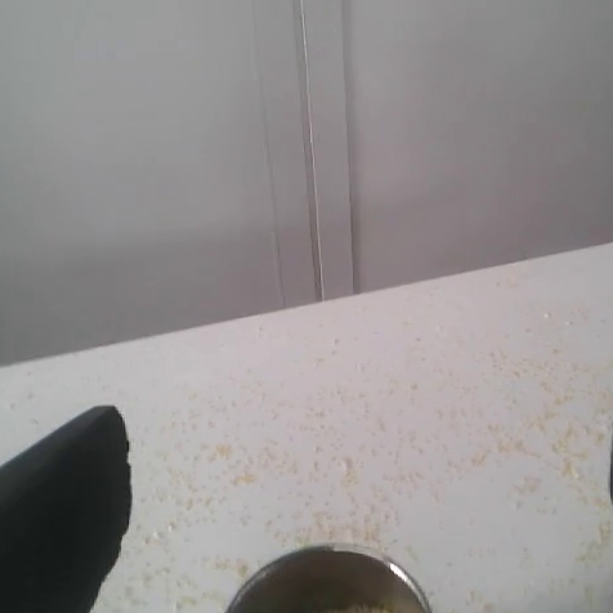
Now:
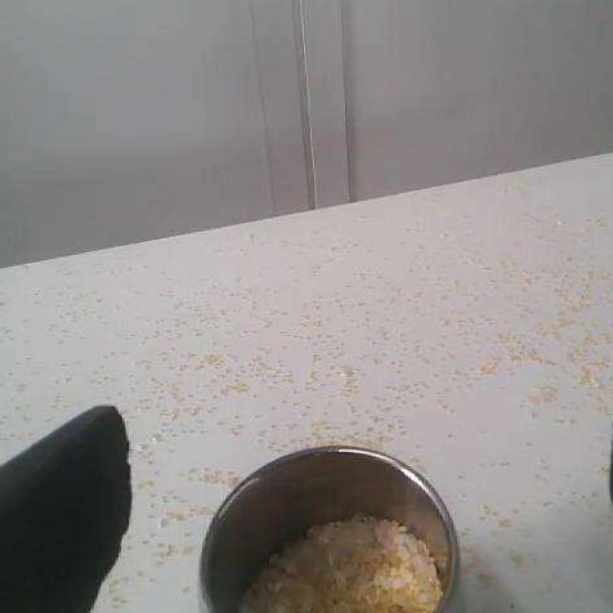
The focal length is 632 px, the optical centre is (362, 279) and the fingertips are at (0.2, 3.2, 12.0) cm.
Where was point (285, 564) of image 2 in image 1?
out of view
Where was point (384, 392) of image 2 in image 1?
[381, 482]
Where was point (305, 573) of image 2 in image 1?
out of view
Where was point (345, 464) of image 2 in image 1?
[341, 561]
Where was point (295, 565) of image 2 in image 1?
out of view
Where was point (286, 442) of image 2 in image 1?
[290, 532]
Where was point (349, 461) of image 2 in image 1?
[344, 559]
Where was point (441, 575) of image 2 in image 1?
out of view
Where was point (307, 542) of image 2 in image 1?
out of view
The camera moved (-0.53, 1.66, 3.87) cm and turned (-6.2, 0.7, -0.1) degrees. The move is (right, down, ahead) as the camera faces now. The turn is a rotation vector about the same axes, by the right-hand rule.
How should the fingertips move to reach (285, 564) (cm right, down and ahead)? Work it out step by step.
In image 1: out of view, so can't triangulate
Estimated depth ≈ 19.6 cm
Right of the camera = (x - centre x) * depth / focal length = (285 - 362) * 19.6 / 632 = -2.4 cm
Down from the camera = (y - centre y) * depth / focal length = (564 - 279) * 19.6 / 632 = 8.8 cm
From the fingertips = (right, down, depth) - fingertips = (-2.4, 8.8, 19.6) - (0.2, 3.2, 12.0) = (-2.6, 5.6, 7.6) cm
Between the fingers? no
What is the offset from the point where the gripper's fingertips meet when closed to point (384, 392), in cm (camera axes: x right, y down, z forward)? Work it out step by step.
In image 1: (381, 482)
Lens distortion: small
With the camera's turn undone = (381, 482) rotated by (6.2, -0.7, 0.1) degrees = (373, 409)
Parallax in y = 409 - 392 = 17 px
Pixels from centre = 409 - 279 = 130 px
Depth = (focal length * move down - pixels from centre * move ahead) / parallax = (632 * 1.66 - 130 * 3.87) / 17 = (1049.12 - 503.1) / 17 = 546.02 / 17 = 32.1 cm
Right of the camera = (x - centre x) * depth / focal length = (384 - 362) * 32.1 / 632 = 1.1 cm
Down from the camera = (y - centre y) * depth / focal length = (392 - 279) * 32.1 / 632 = 5.7 cm
From the fingertips = (right, down, depth) - fingertips = (1.1, 5.7, 32.1) - (0.2, 3.2, 12.0) = (0.9, 2.5, 20.1) cm
Between the fingers? no
